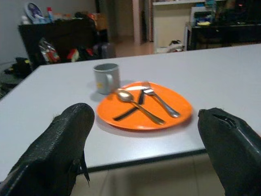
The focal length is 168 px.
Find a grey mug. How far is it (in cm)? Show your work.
Position in the image: (107, 78)
Endpoints: (95, 81), (119, 76)
Apparent size = sqrt((119 - 95)**2 + (81 - 76)**2) = 25 px
Physical size ~ 6.8 cm
Distance = focal length * physical size / apparent size = 168 * 6.8 / 25 = 45.7 cm
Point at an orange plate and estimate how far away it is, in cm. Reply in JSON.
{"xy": [180, 110], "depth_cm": 39.1}
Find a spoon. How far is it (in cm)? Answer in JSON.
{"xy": [134, 102], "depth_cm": 42.1}
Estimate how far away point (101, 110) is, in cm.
39.3
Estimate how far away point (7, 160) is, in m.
0.300
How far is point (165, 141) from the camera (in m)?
0.315
